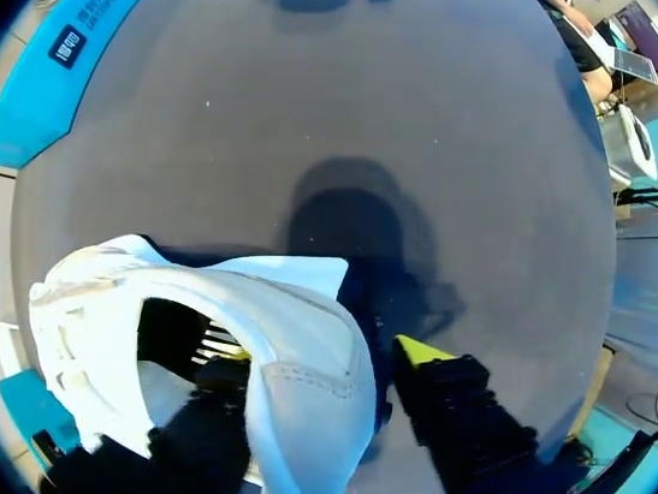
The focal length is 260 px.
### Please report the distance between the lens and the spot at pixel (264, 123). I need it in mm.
153 mm

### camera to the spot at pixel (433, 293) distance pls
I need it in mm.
149 mm

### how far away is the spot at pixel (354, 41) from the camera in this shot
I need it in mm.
150 mm

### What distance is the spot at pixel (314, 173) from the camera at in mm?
152 mm

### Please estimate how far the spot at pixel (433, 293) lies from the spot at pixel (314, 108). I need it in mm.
143 mm

